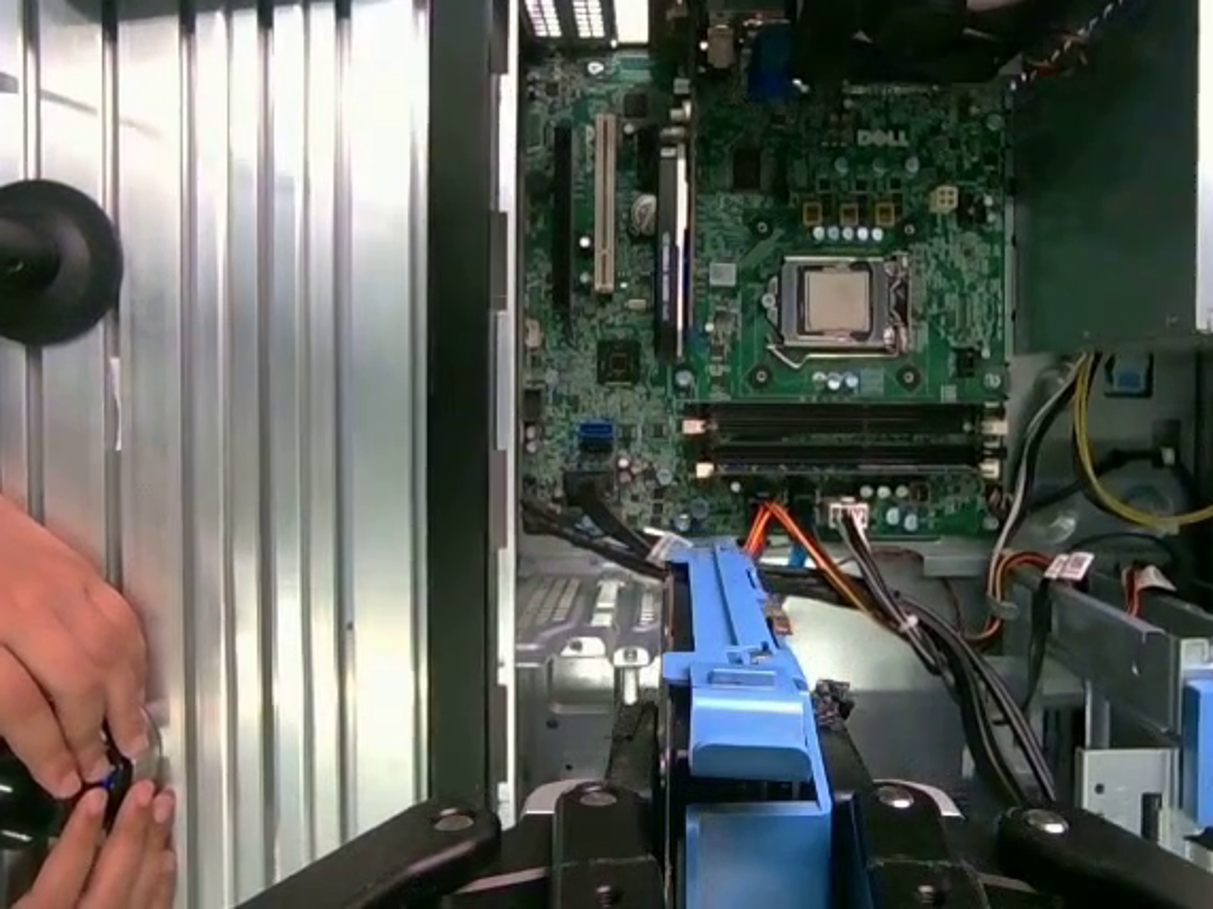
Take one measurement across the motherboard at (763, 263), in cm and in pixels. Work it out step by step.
True size ≈ 20.3 cm
Edges: (758, 499), (768, 93)
Size in the image = sqrt((768 - 758)^2 + (499 - 93)^2) = 406 px
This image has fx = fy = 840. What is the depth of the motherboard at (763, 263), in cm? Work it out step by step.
Distance from the camera = focal length * true size / size in the image = 840 * 20.3 / 406 = 42.0 cm
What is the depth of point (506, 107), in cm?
26.9
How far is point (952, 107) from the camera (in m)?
0.425
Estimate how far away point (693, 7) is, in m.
0.369
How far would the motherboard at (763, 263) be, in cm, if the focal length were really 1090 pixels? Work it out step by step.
Distance from the camera = focal length * true size / size in the image = 1090 * 20.3 / 406 = 54.5 cm
